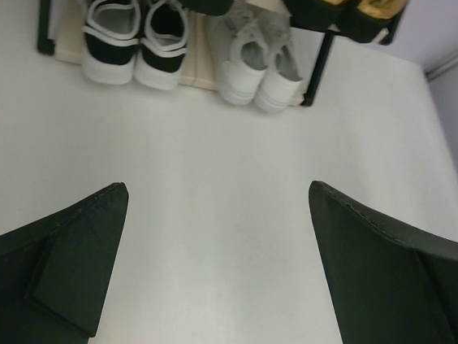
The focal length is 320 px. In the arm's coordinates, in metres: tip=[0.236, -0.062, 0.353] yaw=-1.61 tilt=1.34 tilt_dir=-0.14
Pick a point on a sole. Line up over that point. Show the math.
Sole: at (100, 71)
Going straight down, the gripper lands at: (127, 263)
Error right in the picture ≈ -0.077 m
Error up in the picture ≈ 0.252 m
Picture right, in the arm's axes = (cos(yaw), sin(yaw)) = (cos(-1.61), sin(-1.61)) = (-0.039, -0.999)
Picture up, in the arm's axes = (-sin(yaw), cos(yaw)) = (0.999, -0.039)
Move = error right * picture right + error up * picture up = -0.077 * (-0.039, -0.999) + 0.252 * (0.999, -0.039) = (0.255, 0.067) m
Target = tip + move = (0.236, -0.062) + (0.255, 0.067) = (0.491, 0.005) m
Distance to move = sqrt(0.255^2 + 0.067^2) = 0.264 m
Lined up already (within 0.02 m)? 0.264 >= 0.02, so no
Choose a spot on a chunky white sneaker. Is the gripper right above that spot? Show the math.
Chunky white sneaker: at (109, 2)
Going straight down, the gripper lands at: (127, 263)
Error right in the picture ≈ -0.082 m
Error up in the picture ≈ 0.348 m
Picture right, in the arm's axes = (cos(yaw), sin(yaw)) = (cos(-1.61), sin(-1.61)) = (-0.039, -0.999)
Picture up, in the arm's axes = (-sin(yaw), cos(yaw)) = (0.999, -0.039)
Move = error right * picture right + error up * picture up = -0.082 * (-0.039, -0.999) + 0.348 * (0.999, -0.039) = (0.351, 0.068) m
Target = tip + move = (0.236, -0.062) + (0.351, 0.068) = (0.587, 0.006) m
Distance to move = sqrt(0.351^2 + 0.068^2) = 0.358 m
Lined up (within 0.02 m)? 0.358 >= 0.02, so no
